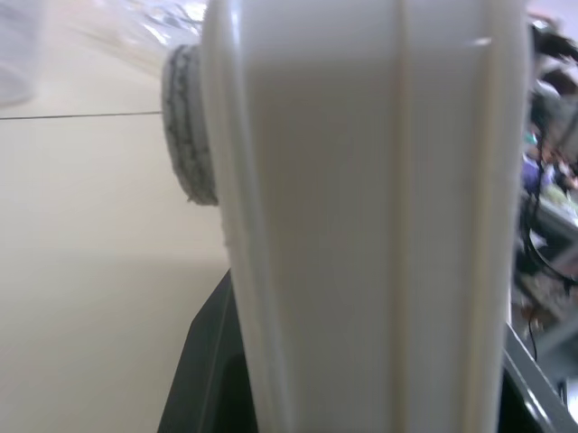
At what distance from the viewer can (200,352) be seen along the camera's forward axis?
6.3cm

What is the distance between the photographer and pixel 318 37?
53mm

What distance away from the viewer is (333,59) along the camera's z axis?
0.05 m
